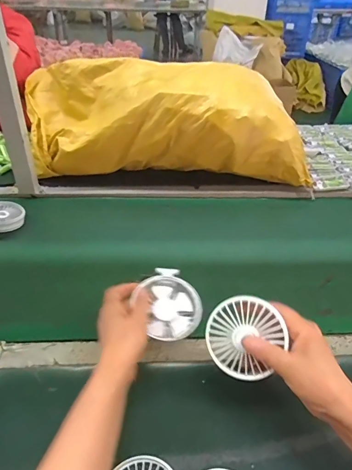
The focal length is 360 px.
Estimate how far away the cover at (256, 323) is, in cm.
39.7
